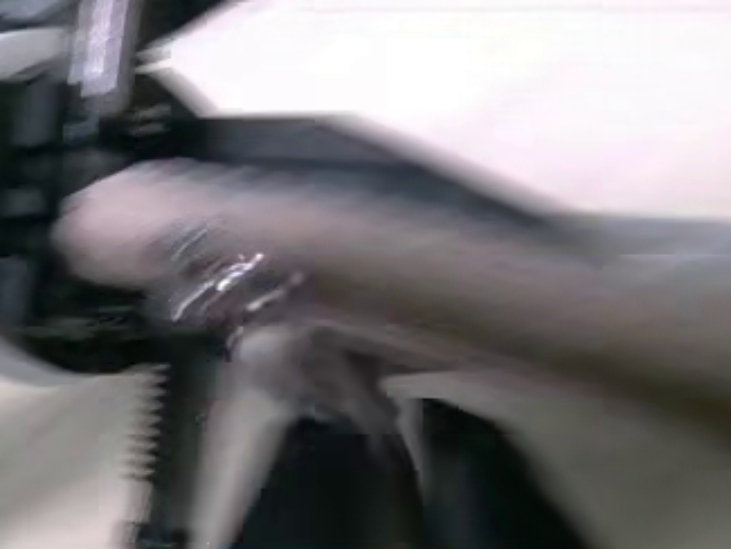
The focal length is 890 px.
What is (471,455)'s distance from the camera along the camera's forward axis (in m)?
0.07

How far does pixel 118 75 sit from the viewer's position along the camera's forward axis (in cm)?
12.6

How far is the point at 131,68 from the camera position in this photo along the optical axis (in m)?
0.13

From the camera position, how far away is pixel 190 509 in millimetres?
137

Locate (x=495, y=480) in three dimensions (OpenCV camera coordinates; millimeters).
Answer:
(11, 17, 73)

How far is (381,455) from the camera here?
0.256 ft

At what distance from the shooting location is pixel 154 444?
0.13 metres

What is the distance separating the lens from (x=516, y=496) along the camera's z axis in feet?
0.24

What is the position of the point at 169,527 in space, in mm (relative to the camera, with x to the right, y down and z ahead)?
(-30, 39, 134)

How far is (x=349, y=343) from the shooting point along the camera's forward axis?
3.30 inches

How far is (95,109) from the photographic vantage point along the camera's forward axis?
0.13m
